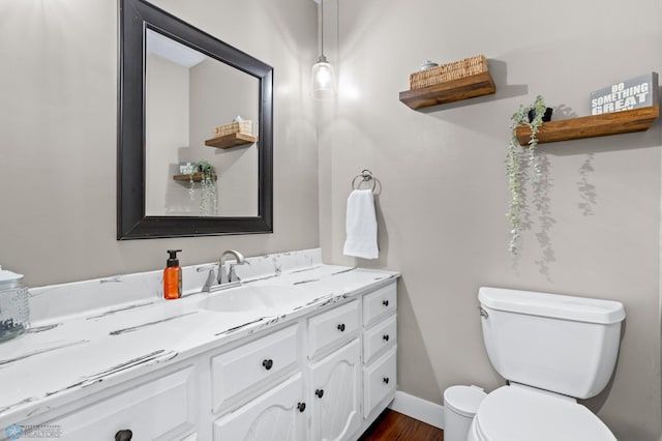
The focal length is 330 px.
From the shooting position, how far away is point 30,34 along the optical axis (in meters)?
1.04

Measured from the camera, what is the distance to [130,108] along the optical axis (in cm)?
126

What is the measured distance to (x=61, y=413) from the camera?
0.63 m

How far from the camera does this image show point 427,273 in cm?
177

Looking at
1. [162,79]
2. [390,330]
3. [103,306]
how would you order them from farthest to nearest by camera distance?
[390,330] > [162,79] > [103,306]

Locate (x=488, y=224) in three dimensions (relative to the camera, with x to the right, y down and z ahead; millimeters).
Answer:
(755, 17, 1594)

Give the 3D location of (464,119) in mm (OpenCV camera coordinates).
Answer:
(668, -503, 1662)

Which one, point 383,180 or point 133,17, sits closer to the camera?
point 133,17

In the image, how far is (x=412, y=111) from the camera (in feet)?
5.98

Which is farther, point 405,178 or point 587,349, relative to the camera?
point 405,178

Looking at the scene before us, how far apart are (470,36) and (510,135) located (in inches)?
21.6

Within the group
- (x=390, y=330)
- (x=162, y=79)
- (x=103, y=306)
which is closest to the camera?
(x=103, y=306)

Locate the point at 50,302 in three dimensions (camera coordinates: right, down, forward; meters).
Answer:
(-0.89, 0.26, 1.05)

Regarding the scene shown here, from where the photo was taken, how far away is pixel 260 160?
1799mm

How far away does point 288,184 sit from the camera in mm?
1979

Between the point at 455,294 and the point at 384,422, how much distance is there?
78 centimetres

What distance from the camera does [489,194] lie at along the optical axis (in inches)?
62.6

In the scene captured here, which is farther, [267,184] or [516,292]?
[267,184]

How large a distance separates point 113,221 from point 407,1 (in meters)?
1.83

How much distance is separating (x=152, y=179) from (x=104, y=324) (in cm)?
58

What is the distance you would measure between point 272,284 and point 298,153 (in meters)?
0.85

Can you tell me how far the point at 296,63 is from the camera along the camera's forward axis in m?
2.06

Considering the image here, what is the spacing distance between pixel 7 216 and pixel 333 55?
1.86 meters
